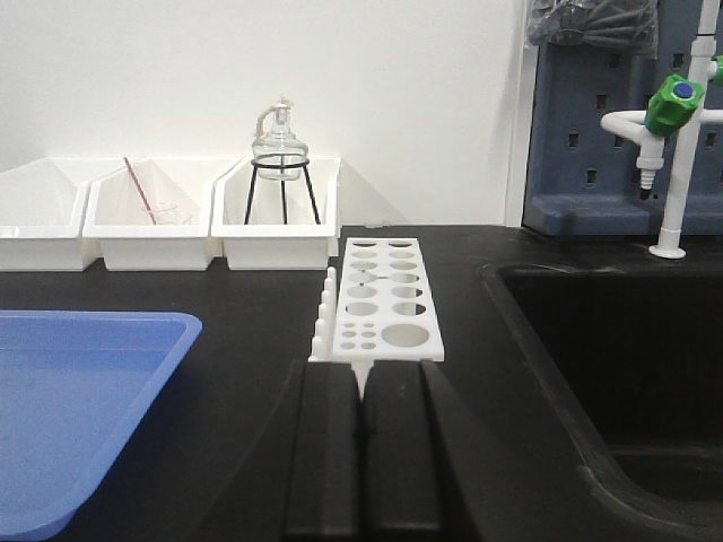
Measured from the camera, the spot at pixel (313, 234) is 69.5 centimeters away.
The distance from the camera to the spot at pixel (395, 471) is 8.4 centimeters.
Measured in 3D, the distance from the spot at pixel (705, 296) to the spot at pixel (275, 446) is 79.7 centimeters.
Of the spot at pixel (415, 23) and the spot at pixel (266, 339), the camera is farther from the spot at pixel (415, 23).
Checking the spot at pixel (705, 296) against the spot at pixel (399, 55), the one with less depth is the spot at pixel (705, 296).
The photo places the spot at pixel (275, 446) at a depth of 8.8 centimeters.
